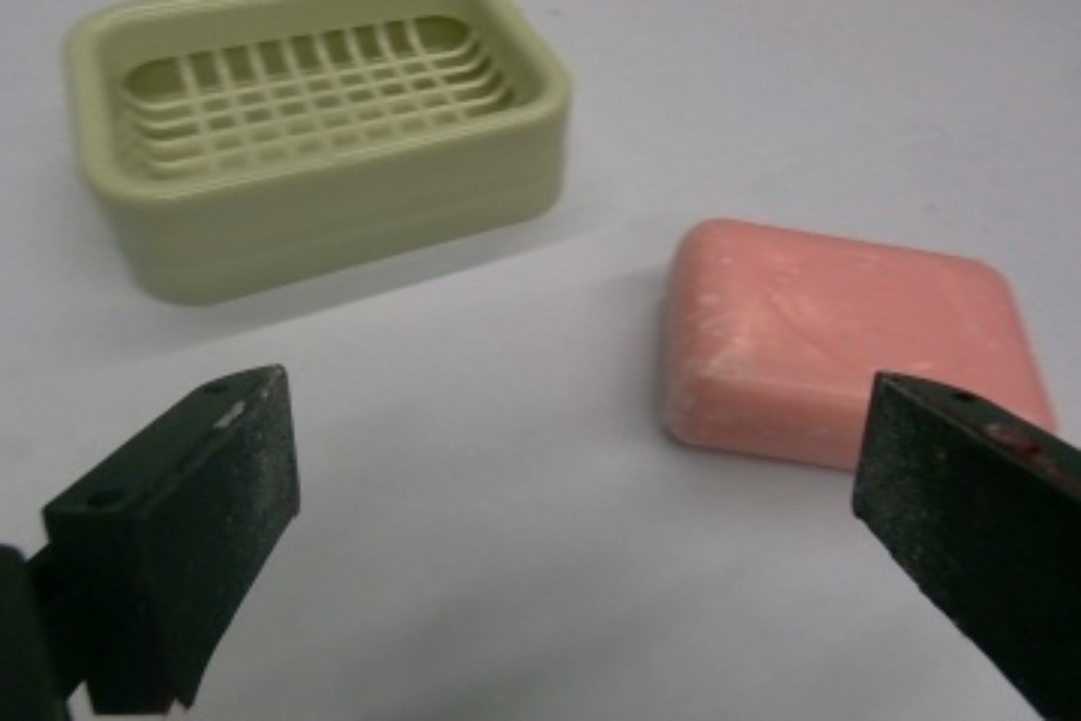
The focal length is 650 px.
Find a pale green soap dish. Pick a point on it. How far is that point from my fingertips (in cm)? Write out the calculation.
Where the fingertips would meet: pixel (569, 398), depth ≈ 11.2 cm
Pale green soap dish: pixel (316, 133), depth ≈ 17.6 cm
Forward = object depth − fingertip depth = 17.6 − 11.2 = 6.4 cm
Right of the fingertips ≈ -6.2 cm
Down from the fingertips ≈ -6.8 cm
Total distance = √(forward² + right² + down²) = √(6.4² + (-6.2)² + (-6.8)²) = 11.2 cm
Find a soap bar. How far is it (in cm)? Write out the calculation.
Pixel: (803, 307)
Edges: (667, 325), (1040, 385)
Apparent size = √((1040 − 667)² + (385 − 325)²) = 378 px
True size ≈ 7.6 cm
Distance from the camera = focal length × true size / apparent size = 650 × 7.6 / 378 = 13.1 cm
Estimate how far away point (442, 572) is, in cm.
13.0
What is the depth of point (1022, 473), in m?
0.065
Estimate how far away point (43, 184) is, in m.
0.181
